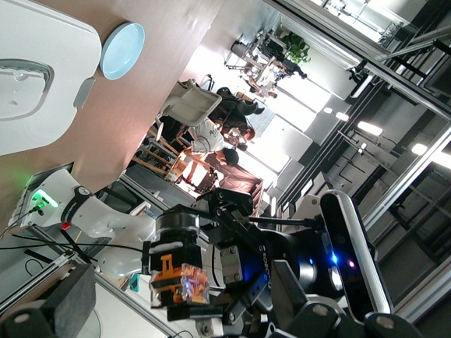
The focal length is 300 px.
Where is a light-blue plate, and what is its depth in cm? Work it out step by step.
Position in the image: (122, 47)
Endpoints: (106, 77), (136, 24)
Size in the image = √((136 - 106)² + (77 - 24)²) = 61 px
Physical size ≈ 17.4 cm
Distance from the camera = focal length · physical size / size in the image = 300 · 17.4 / 61 = 85.6 cm
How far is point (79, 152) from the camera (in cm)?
103.2
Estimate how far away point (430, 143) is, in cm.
128.4
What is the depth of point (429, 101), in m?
1.216
